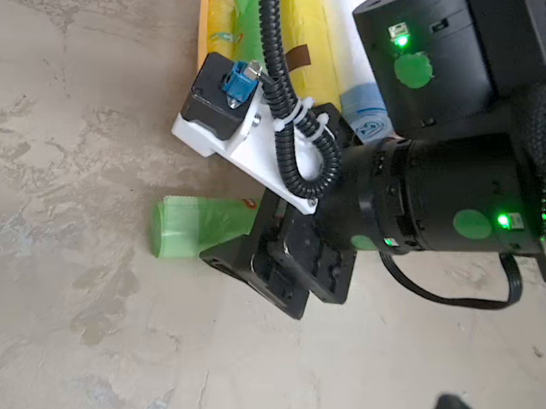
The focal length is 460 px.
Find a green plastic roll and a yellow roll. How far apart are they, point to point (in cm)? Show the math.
Green plastic roll: pixel (192, 223), depth ≈ 35.5 cm
Yellow roll: pixel (305, 30), depth ≈ 37.7 cm
Gap across the image ≈ 17.3 cm
Depth gap = 37.7 - 35.5 = 2.2 cm
Straight-line distance = sqrt(gap across the image^2 + depth gap^2) = sqrt(17.3^2 + 2.2^2) = 17.4 cm
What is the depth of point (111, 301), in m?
0.328
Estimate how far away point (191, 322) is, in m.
0.336
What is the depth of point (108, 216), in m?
0.360
